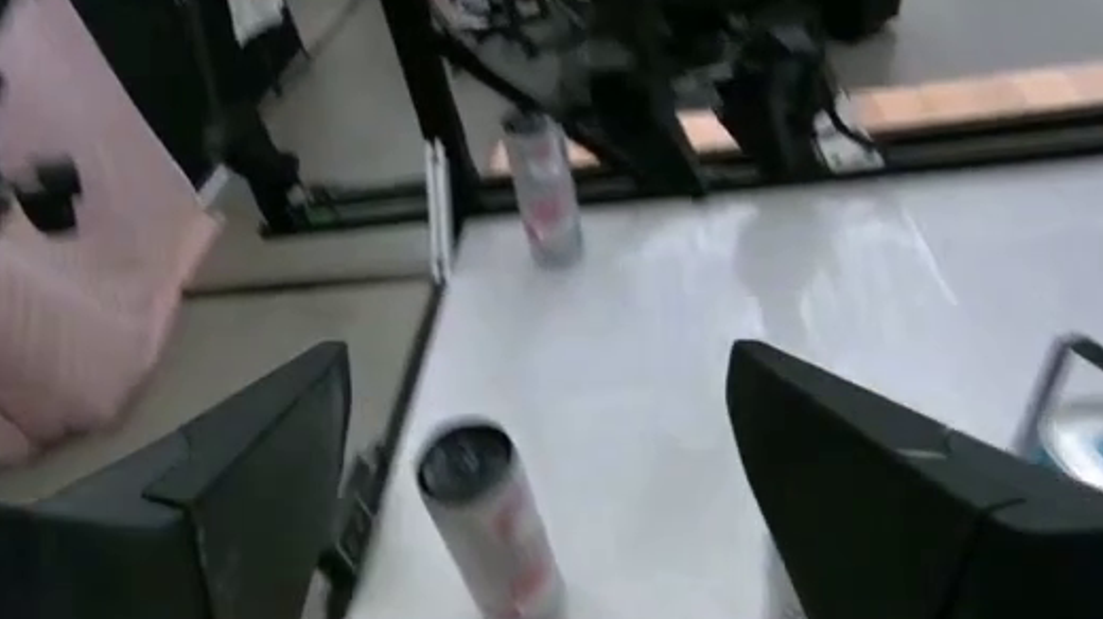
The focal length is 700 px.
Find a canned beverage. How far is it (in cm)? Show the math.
Location: (471, 480)
Edges: (448, 548), (538, 516)
Size in pixels = sqrt((538 - 448)^2 + (548 - 516)^2) = 96 px
True size: about 5.1 cm
Distance = focal length * true size / size in pixels = 700 * 5.1 / 96 = 37.2 cm
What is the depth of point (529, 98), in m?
0.72
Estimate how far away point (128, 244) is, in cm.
229.5
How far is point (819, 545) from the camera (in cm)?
8.9
